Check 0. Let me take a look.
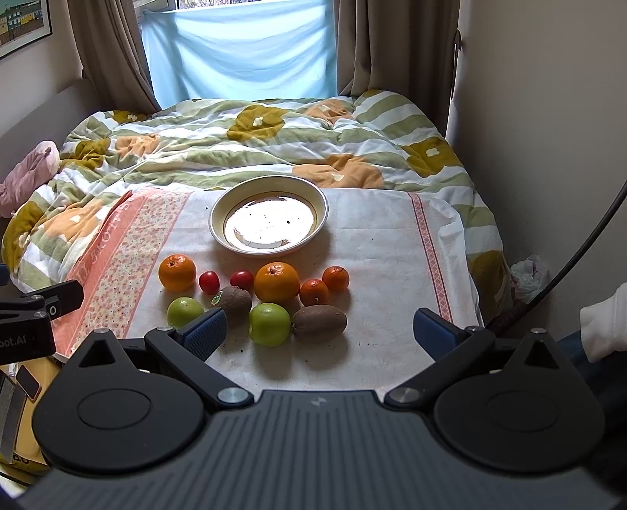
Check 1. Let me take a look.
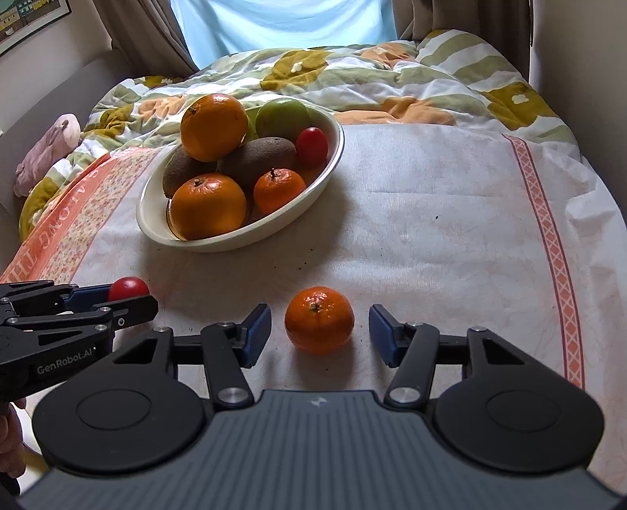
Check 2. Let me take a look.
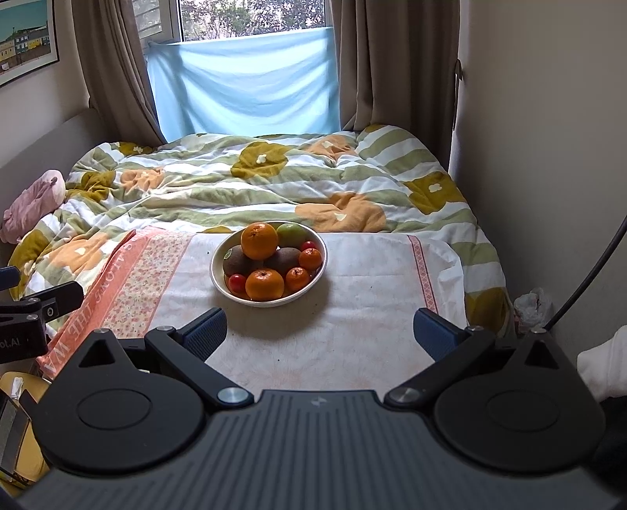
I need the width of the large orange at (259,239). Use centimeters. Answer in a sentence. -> I'd put it at 6.2 cm.
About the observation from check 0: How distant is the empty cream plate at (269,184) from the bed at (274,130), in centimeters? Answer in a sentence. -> My estimate is 59.5 cm.
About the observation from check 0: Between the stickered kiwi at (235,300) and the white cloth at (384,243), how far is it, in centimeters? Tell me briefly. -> Approximately 25.1 cm.
